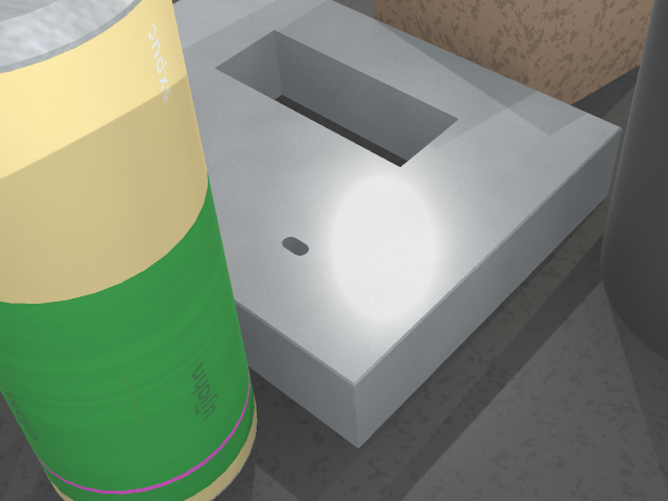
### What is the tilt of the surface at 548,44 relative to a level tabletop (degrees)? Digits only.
90

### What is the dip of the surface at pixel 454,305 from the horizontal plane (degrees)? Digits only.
90

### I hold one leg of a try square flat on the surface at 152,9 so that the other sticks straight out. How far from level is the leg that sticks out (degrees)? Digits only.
0

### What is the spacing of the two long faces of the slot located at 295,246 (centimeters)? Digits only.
0.4

